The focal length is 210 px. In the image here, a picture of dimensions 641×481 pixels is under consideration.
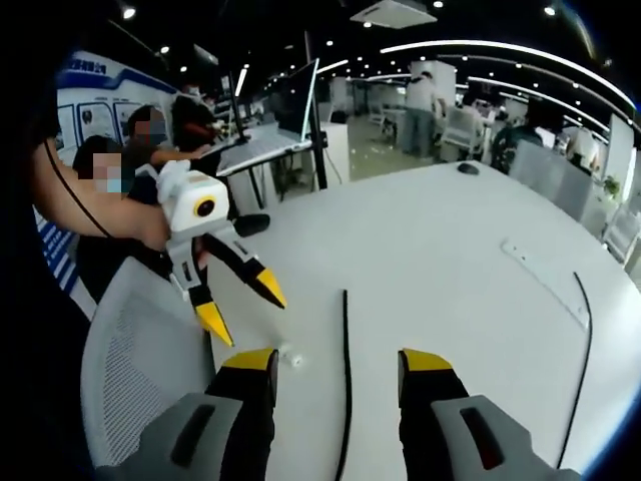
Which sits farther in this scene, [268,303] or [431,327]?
[268,303]

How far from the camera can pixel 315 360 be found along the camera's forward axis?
24.1cm

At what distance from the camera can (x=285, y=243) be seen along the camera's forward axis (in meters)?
0.432

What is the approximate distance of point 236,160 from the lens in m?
0.503

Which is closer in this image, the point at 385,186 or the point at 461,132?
the point at 385,186

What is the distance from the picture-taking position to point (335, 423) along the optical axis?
17.6 centimetres

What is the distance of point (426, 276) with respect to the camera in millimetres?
328

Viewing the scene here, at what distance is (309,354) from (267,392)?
0.642 ft

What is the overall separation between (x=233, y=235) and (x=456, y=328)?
0.322 m

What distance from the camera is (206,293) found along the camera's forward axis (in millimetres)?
187

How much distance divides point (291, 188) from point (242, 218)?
1.879 metres

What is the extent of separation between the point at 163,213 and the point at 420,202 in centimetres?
54.8

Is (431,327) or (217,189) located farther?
(431,327)

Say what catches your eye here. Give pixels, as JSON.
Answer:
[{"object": "cable", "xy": [347, 370]}]

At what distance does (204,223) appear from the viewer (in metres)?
0.204

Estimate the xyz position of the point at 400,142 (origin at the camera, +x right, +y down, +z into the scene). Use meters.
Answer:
(1.186, -1.809, 3.127)

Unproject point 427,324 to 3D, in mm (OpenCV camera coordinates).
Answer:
(135, 104, 261)

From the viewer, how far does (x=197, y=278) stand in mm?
188
